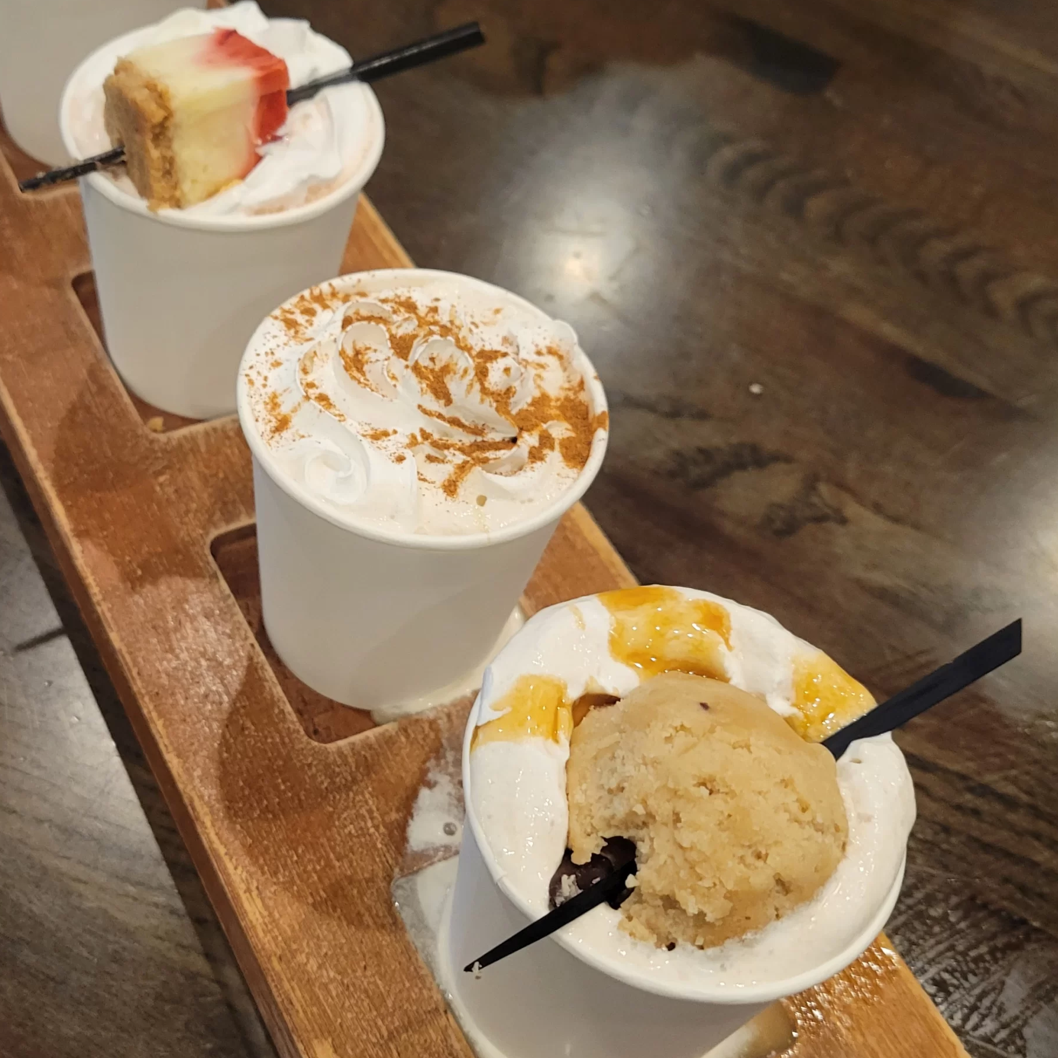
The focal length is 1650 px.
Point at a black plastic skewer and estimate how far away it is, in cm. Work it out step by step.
Pixel: (310, 89)
Edges: (22, 188), (480, 35)
Apparent span = √((480 - 22)² + (188 - 35)²) = 483 px
True span ≈ 11.2 cm
Depth = focal length · true span / apparent span = 1650 · 11.2 / 483 = 38.3 cm
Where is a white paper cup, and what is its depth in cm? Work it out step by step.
Pixel: (589, 996)
Edges: (445, 947), (836, 973)
Apparent span = √((836 - 445)² + (973 - 947)²) = 392 px
True span ≈ 6.7 cm
Depth = focal length · true span / apparent span = 1650 · 6.7 / 392 = 28.2 cm
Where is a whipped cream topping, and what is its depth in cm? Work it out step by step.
Pixel: (542, 805)
Edges: (475, 706), (884, 904)
Apparent span = √((884 - 475)² + (904 - 706)²) = 454 px
True span ≈ 7.5 cm
Depth = focal length · true span / apparent span = 1650 · 7.5 / 454 = 27.3 cm
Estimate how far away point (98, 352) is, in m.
0.407
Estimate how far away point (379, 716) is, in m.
0.356
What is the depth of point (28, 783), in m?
0.347
